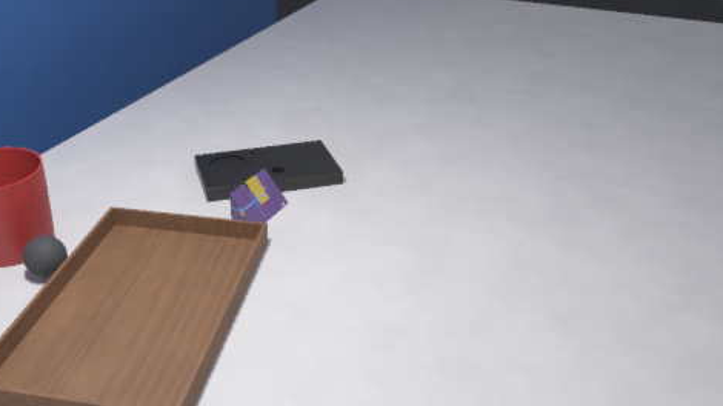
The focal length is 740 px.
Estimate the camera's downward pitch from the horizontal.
30 deg

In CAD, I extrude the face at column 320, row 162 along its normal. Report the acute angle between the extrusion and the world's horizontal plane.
90 deg

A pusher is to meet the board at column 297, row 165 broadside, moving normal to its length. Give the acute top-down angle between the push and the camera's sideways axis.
69 deg

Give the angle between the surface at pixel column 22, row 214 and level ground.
88 deg

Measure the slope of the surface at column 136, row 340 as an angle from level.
0 deg

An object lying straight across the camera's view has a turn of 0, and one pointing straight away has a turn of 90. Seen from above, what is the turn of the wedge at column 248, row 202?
64 deg

